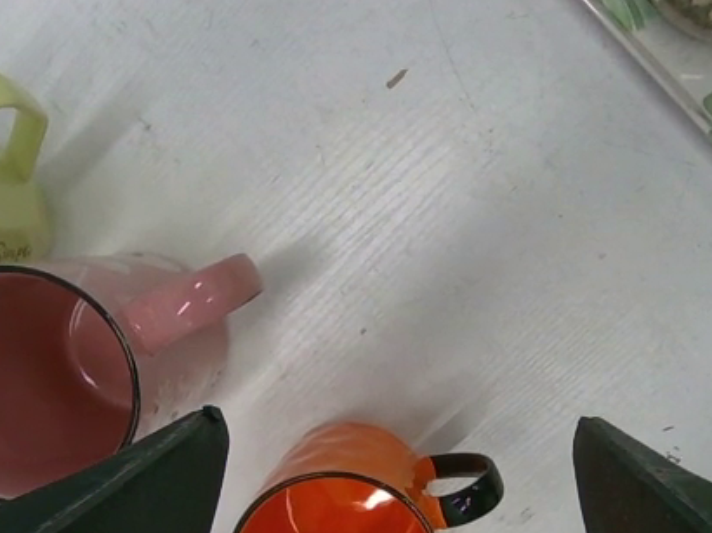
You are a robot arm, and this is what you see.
Input: From the camera's perspective, if the gripper moves sideways to knock the pink mug seen at (x=23, y=375) aside, is the gripper side closest to the pink mug seen at (x=23, y=375) its left or right?
a: left b: right
Output: a
Input: Which edge of the pink mug seen at (x=23, y=375), left or right as the camera sees it, should a person grab to hold it at the end farthest from the gripper?
a: right b: left
Output: b
